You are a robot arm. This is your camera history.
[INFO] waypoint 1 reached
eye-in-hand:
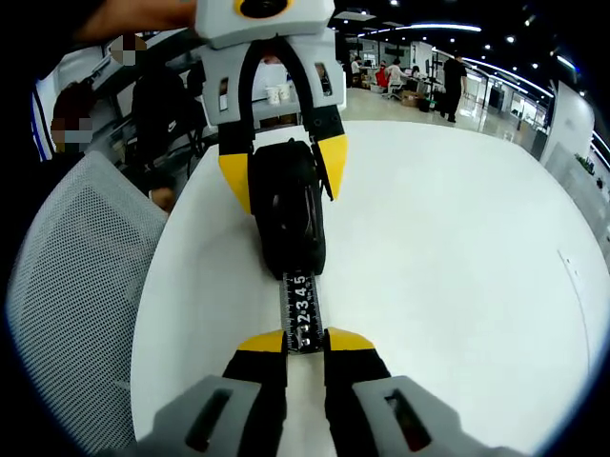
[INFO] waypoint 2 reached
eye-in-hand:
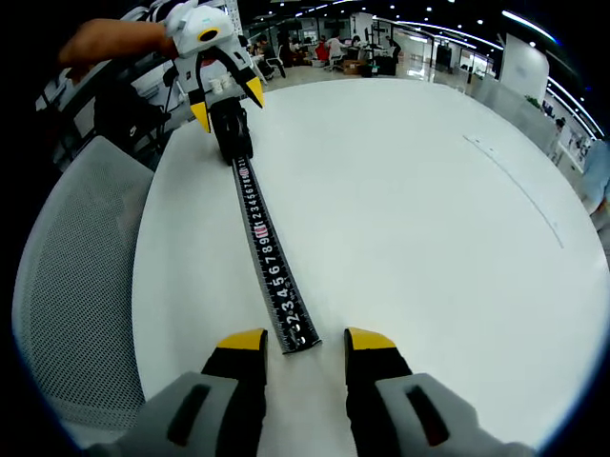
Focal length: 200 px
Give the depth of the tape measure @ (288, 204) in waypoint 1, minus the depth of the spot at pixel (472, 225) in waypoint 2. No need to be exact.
-39 millimeters

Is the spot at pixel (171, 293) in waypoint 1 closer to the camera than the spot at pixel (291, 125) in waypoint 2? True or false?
true

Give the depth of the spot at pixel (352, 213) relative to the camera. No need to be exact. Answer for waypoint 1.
204 millimeters

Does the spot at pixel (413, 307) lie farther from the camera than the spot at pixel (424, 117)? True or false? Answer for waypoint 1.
false

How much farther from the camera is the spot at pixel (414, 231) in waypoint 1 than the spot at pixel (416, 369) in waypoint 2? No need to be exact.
75 millimeters

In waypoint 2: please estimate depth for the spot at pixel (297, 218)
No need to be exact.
192 millimeters

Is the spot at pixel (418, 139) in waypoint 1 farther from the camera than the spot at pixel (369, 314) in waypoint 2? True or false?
true

